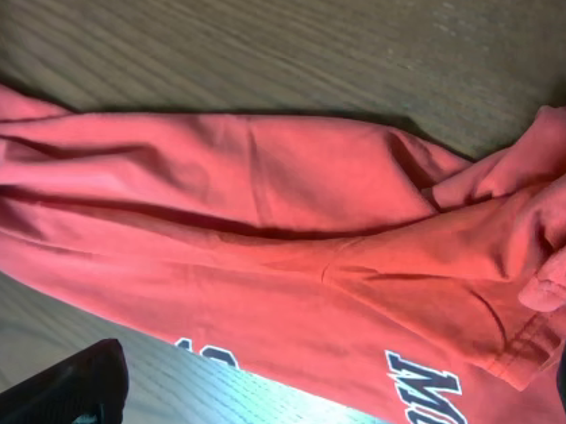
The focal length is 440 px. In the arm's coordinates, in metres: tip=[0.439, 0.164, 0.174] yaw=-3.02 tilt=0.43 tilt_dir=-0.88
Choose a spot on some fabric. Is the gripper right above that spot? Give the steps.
Fabric: at (384, 270)
Where the gripper would land: (406, 260)
Gap right in the image ≈ -0.013 m
Gap up in the image ≈ -0.007 m
Image right, in the arm's axes = (cos(yaw), sin(yaw)) = (cos(-3.02), sin(-3.02)) = (-0.993, -0.121)
Image up, in the arm's axes = (-sin(yaw), cos(yaw)) = (0.121, -0.993)
Move = gap right · image right + gap up · image up = -0.013 · (-0.993, -0.121) + (-0.007) · (0.121, -0.993) = (0.012, 0.009) m
Goal = tip + move = (0.439, 0.164) + (0.012, 0.009) = (0.451, 0.173) m
Distance to move = √(0.012² + 0.009²) = 0.015 m
Lined up (within 0.02 m)? 0.015 < 0.02, so yes
